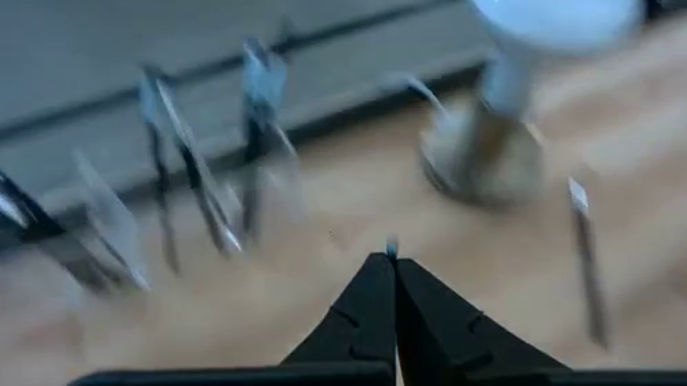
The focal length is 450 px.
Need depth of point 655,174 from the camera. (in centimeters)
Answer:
About 37.9 centimeters.
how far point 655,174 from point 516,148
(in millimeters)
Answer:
~130 millimeters
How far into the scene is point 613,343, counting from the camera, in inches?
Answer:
11.8 inches or so.
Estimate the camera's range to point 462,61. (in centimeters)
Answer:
42.7 centimeters, roughly.
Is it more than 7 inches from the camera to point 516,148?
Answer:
yes
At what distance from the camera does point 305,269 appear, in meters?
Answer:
Roughly 0.325 meters.
